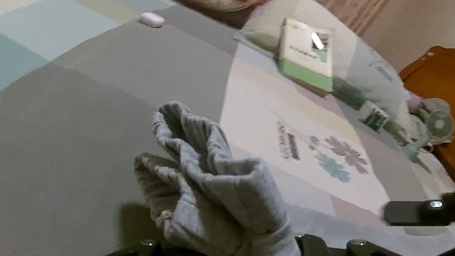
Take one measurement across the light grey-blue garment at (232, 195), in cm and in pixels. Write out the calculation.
Real span ~ 3.6 cm
Endpoints: (195, 250), (258, 159)
Span in the image = sqrt((258 - 195)**2 + (250 - 159)**2) = 111 px
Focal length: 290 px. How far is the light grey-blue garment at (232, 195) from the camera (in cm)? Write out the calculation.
Distance from the camera = focal length * real span / span in the image = 290 * 3.6 / 111 = 9.4 cm
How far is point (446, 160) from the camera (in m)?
1.109
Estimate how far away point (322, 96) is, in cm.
78.2
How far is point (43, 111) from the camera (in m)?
0.210
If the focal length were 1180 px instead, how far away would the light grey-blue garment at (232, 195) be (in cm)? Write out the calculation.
Distance from the camera = focal length * real span / span in the image = 1180 * 3.6 / 111 = 38.3 cm
